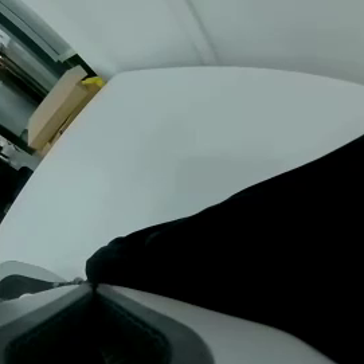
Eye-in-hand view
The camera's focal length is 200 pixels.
From the look of it, the point at (99, 2) is 33 cm from the camera.
The distance between the lens and the point at (239, 188) is 23 cm.
Looking at the point at (49, 235) and the point at (35, 270), what sits nearer the lens is the point at (35, 270).
Looking through the camera, the point at (101, 168) is about 34 cm away.
